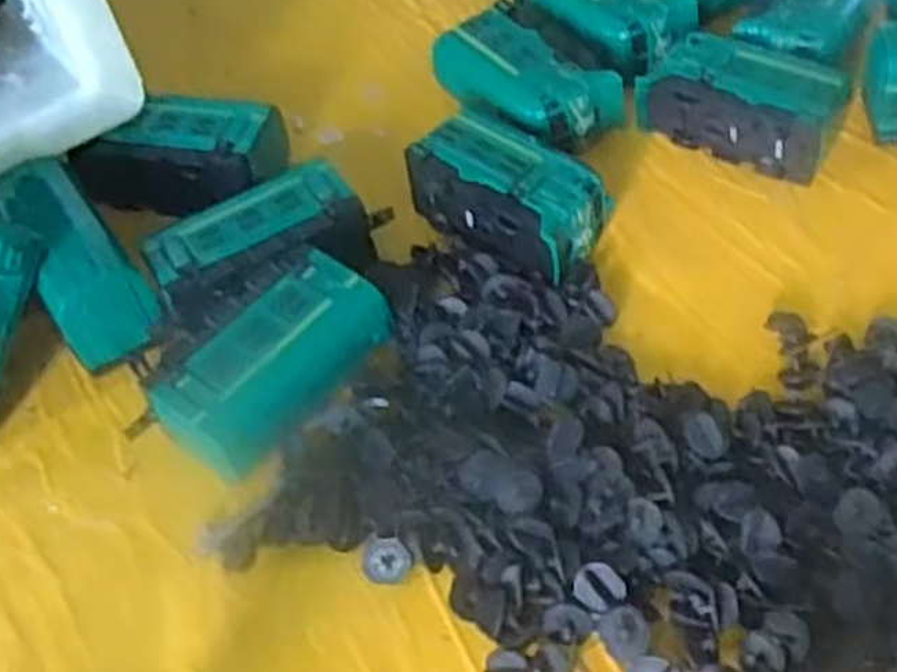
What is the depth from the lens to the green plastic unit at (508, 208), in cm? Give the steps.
Edge pixels: (407, 148), (599, 237)
True size across the line of sight ≈ 9.9 cm
Size in pixels = sqrt((599 - 407)^2 + (237 - 148)^2) = 212 px
Focal length ≈ 1080 px
Distance from the camera = focal length * true size / size in pixels = 1080 * 9.9 / 212 = 50.4 cm
